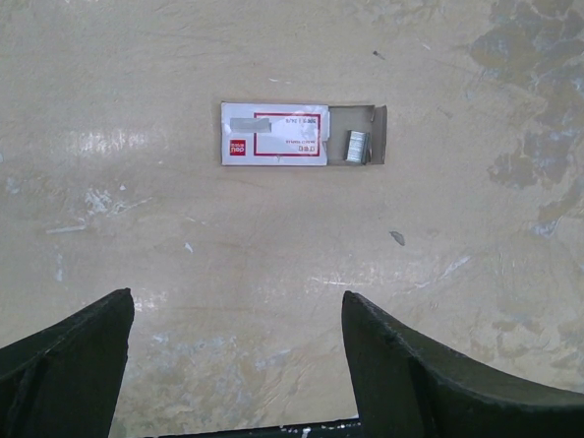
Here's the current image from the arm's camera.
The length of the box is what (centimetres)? 10.6 cm
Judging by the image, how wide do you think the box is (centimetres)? 3.8 cm
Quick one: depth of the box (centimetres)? 26.8 cm
